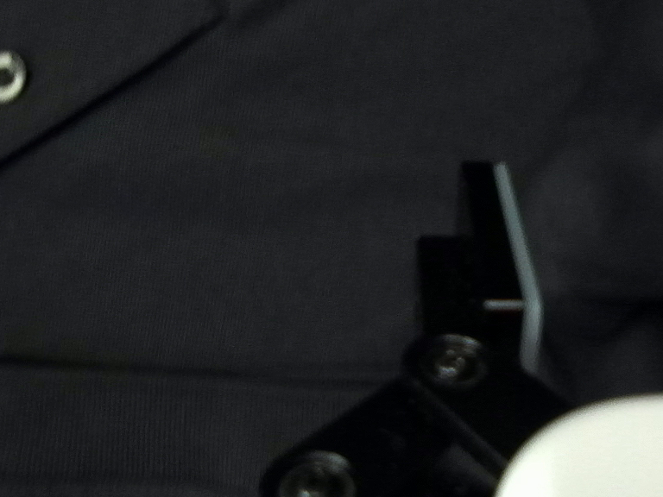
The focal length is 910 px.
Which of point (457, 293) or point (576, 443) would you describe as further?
point (457, 293)

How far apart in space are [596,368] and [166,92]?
0.123 meters

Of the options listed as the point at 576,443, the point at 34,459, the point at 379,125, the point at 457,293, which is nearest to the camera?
the point at 576,443

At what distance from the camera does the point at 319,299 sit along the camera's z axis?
0.758ft

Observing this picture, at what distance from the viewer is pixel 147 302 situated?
23.8 centimetres

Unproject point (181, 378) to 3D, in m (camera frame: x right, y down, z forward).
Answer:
(-0.038, 0.033, 0.238)

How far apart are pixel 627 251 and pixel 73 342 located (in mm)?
142

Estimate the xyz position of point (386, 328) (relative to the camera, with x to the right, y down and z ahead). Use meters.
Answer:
(0.014, 0.020, 0.229)

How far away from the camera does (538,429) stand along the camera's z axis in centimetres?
9.5

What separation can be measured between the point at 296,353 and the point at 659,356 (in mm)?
88

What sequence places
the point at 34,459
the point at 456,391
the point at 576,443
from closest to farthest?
the point at 576,443 < the point at 456,391 < the point at 34,459

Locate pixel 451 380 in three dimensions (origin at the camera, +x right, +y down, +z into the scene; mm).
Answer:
(14, 15, 105)

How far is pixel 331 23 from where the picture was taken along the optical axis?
21.8 cm

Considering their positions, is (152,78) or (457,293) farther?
(152,78)

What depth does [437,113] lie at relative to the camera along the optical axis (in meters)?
0.219

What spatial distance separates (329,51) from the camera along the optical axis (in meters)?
0.219

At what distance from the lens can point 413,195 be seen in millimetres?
223

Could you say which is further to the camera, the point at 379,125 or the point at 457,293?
the point at 379,125

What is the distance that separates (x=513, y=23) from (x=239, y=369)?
111 mm

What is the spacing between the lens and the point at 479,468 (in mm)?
98

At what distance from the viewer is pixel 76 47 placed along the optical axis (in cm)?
22.6

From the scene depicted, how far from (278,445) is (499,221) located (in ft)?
0.410

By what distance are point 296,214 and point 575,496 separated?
0.526 ft
